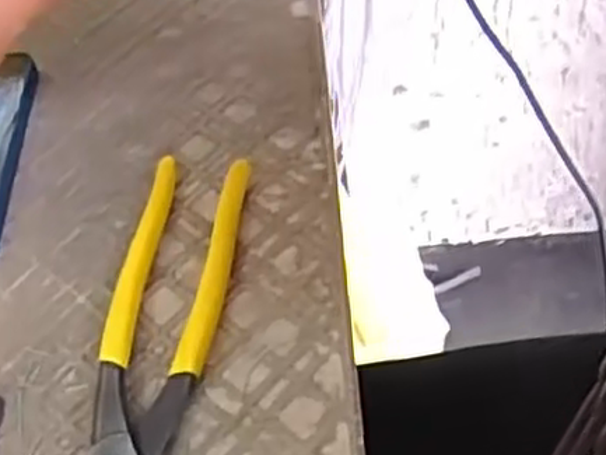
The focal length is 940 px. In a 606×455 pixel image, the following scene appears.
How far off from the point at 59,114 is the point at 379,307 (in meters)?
1.004

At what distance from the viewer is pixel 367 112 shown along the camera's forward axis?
113.5 cm

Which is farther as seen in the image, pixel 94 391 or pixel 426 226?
pixel 426 226

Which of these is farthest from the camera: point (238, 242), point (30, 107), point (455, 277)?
point (455, 277)

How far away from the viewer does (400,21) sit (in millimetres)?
1010

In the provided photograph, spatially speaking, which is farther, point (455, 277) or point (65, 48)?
point (455, 277)

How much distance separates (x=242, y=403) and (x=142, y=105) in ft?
0.573

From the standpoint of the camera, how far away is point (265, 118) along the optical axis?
45.0 centimetres

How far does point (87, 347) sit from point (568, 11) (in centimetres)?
78.1

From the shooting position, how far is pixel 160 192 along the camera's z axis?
0.420 metres

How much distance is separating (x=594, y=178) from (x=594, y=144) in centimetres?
6.8

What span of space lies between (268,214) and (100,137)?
0.332ft

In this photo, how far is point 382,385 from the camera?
0.561 meters

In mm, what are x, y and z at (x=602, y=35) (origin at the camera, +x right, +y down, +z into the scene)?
(326, -209, 1026)

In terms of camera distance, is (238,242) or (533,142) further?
(533,142)

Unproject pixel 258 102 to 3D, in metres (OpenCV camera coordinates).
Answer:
(-0.022, -0.061, 0.458)

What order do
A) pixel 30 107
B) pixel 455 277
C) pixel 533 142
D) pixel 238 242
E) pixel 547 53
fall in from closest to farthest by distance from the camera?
pixel 238 242
pixel 30 107
pixel 547 53
pixel 533 142
pixel 455 277

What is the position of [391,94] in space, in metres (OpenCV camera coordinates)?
(0.104, -0.157, 1.108)

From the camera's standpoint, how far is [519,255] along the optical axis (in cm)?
132.7

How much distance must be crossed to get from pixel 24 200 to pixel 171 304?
100 millimetres

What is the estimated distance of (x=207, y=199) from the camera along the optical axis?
1.401ft

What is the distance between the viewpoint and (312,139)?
0.437m

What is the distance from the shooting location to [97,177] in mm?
443
